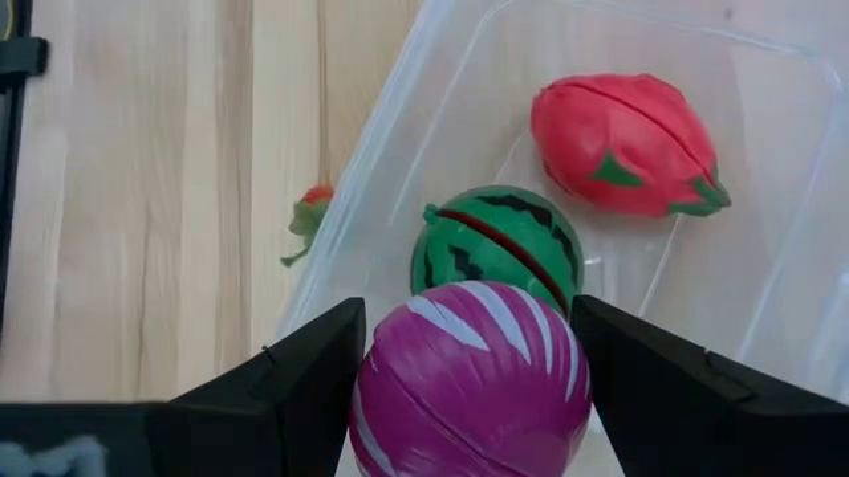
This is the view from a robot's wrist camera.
Considering only the purple striped ball at <471, 378> and the green striped ball at <498, 239>, is the green striped ball at <498, 239> in the foreground or the background? The background.
Were the two exactly the same model, which would appear bigger in this gripper's view, the purple striped ball at <471, 378> or the green striped ball at <498, 239>? The purple striped ball.
